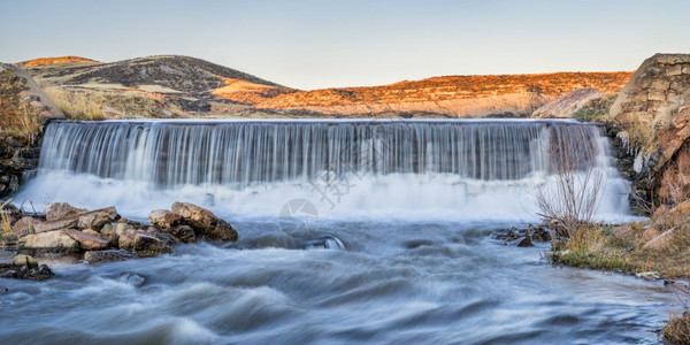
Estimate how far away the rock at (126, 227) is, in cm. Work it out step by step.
Endpoints: (115, 225), (136, 225)
Actual span ≈ 27.7 cm
Span in the image = 136 - 115 = 21 px
Focal length ≈ 660 px
Distance = focal length × actual span / span in the image = 660 × 27.7 / 21 = 870.6 cm
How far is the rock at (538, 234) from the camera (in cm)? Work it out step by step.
Endpoints: (526, 234), (549, 233)
Actual span ≈ 32.9 cm
Span in the image = √((549 - 526)² + (234 - 233)²) = 23 px
Distance = focal length × actual span / span in the image = 660 × 32.9 / 23 = 944.1 cm
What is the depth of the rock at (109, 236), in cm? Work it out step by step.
Endpoints: (111, 222), (111, 247)
Actual span ≈ 32.3 cm
Span in the image = 247 - 222 = 25 px
Distance = focal length × actual span / span in the image = 660 × 32.3 / 25 = 852.7 cm
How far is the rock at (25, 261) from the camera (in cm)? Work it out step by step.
Endpoints: (12, 260), (37, 262)
Actual span ≈ 28.7 cm
Span in the image = √((37 - 12)² + (262 - 260)²) = 25 px
Distance = focal length × actual span / span in the image = 660 × 28.7 / 25 = 757.7 cm
